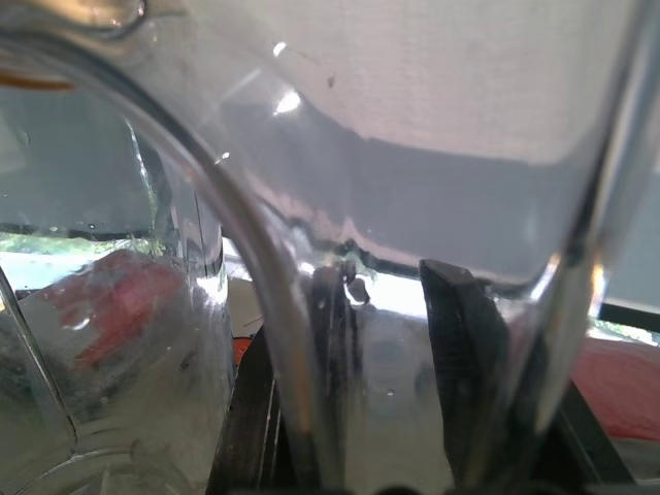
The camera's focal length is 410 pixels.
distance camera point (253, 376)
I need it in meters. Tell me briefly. Around 0.069 m.
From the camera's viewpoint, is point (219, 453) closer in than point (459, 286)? Yes
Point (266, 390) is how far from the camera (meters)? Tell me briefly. 0.068 m, roughly.
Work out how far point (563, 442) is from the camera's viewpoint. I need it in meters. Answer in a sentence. That's 0.065 m.
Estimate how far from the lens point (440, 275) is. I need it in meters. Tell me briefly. Maybe 0.088 m.
